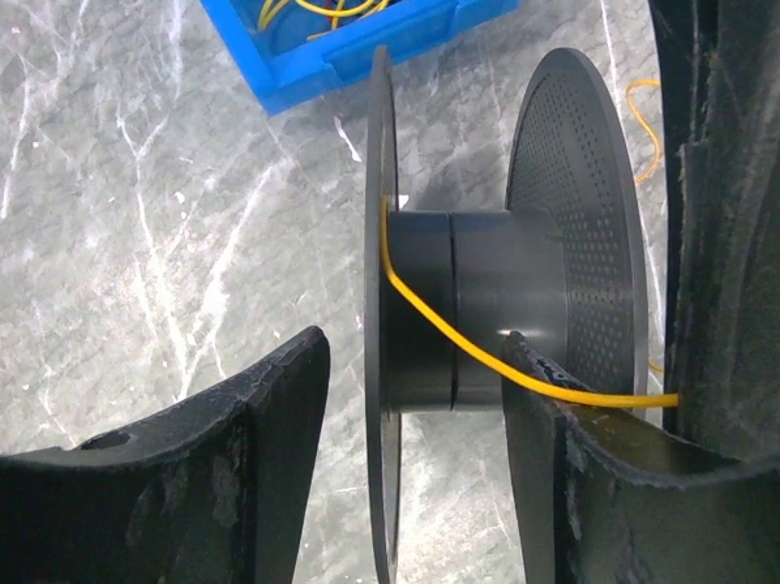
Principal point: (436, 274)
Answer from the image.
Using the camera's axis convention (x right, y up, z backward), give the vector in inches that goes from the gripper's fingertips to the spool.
(1.5, 0.7, -2.0)
